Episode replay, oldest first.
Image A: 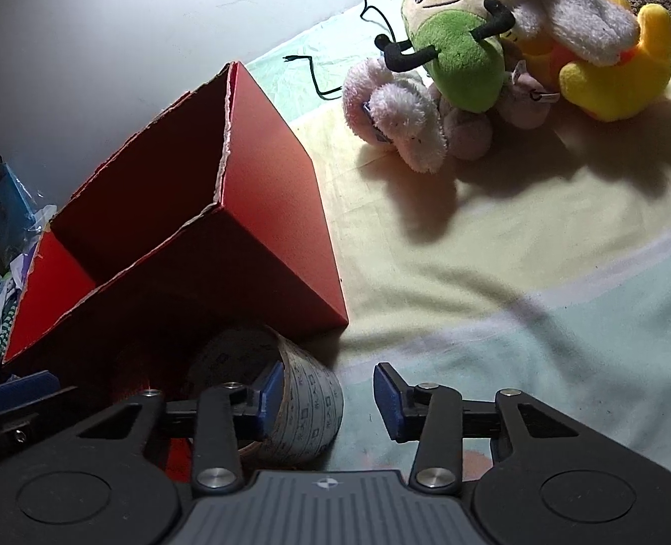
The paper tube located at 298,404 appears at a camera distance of 18 cm.
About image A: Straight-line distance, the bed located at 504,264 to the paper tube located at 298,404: 15 cm.
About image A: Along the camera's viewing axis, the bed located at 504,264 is 22 cm out.
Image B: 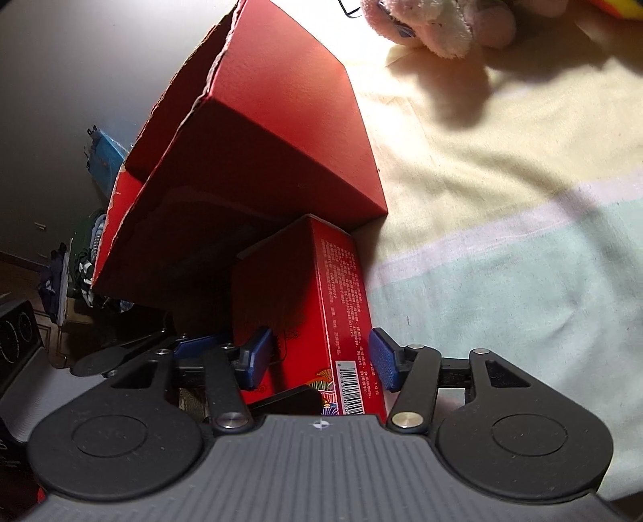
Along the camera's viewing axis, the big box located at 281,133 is 12 cm out.
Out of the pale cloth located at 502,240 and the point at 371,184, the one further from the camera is the point at 371,184.
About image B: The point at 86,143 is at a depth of 74 cm.
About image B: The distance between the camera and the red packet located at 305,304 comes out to 14 cm.
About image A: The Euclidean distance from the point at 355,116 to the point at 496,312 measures 19 cm.
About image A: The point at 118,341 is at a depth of 22 cm.
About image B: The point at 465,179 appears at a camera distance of 15 cm.
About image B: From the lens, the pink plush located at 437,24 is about 13 cm away.
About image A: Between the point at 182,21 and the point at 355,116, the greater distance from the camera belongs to the point at 182,21.
